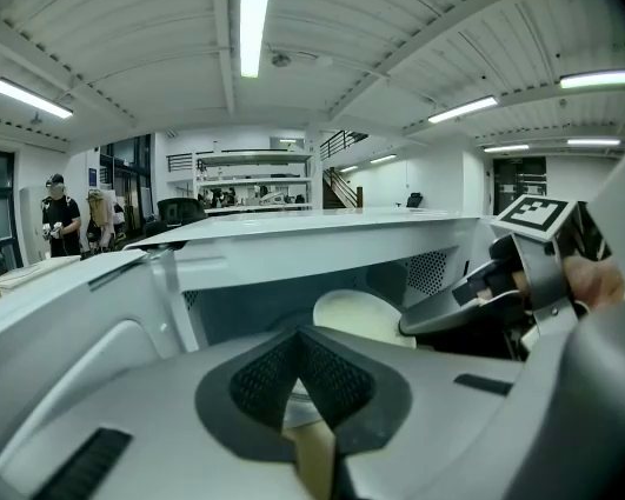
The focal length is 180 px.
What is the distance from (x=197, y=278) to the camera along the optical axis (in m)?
0.101

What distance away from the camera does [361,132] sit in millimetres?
3504

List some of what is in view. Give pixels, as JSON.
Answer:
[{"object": "bowl", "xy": [358, 314]}]

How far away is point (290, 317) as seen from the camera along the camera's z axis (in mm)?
351

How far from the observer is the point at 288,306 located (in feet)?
1.256

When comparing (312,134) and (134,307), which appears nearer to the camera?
(134,307)

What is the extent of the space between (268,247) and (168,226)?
3.724 ft

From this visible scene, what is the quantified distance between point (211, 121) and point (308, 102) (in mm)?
1851

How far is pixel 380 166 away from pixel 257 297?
21.481ft

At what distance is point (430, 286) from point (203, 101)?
12.266 ft

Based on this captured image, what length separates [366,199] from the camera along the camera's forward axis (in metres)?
6.393

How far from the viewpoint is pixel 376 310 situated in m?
0.185

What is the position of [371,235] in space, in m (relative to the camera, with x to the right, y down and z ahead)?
(0.046, -0.011, 0.135)

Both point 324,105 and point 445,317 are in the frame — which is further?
point 324,105

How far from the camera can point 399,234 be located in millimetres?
146

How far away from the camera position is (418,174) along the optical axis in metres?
4.765

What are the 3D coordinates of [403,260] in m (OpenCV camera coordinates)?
(0.150, 0.018, 0.281)

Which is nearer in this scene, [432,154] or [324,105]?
[324,105]
